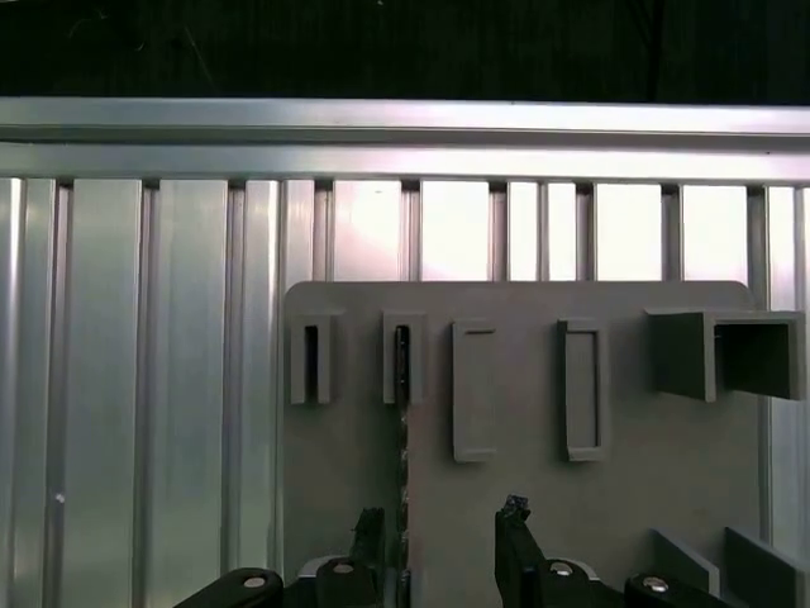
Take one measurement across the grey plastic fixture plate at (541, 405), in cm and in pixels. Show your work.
True size ≈ 20.9 cm
Edges: (284, 445), (757, 445)
Size in pixels = 757 - 284 = 473 px
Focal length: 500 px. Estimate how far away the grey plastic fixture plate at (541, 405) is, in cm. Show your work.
Distance from the camera = focal length × true size / size in pixels = 500 × 20.9 / 473 = 22.1 cm
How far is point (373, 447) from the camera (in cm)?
21.8
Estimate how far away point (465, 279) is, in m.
0.23
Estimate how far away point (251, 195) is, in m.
0.23
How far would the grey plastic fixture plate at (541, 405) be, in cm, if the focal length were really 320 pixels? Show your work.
Distance from the camera = focal length × true size / size in pixels = 320 × 20.9 / 473 = 14.1 cm
